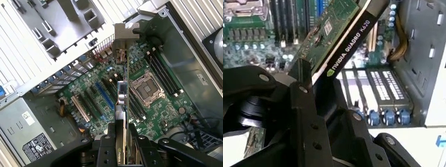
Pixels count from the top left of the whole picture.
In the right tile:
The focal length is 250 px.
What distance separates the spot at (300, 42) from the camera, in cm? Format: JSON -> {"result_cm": 40.2}
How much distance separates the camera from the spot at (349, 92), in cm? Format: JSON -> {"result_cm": 37.6}
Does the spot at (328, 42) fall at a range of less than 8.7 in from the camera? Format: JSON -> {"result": true}
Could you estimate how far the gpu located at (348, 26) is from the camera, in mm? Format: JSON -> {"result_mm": 135}
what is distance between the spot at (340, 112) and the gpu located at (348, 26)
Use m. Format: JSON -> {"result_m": 0.046}
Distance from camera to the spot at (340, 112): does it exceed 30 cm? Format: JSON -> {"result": false}
